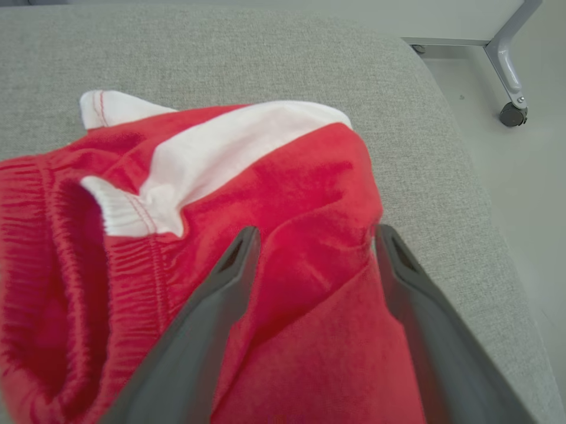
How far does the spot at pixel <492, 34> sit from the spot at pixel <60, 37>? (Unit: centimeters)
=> 82.9 centimeters
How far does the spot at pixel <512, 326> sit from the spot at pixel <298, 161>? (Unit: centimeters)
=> 16.6 centimeters
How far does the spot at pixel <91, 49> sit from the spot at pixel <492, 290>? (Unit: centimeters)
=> 27.3 centimeters
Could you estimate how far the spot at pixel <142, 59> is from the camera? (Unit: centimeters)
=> 16.5 centimeters
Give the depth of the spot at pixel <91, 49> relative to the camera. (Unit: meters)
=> 0.160 meters
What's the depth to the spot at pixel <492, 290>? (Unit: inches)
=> 6.8 inches
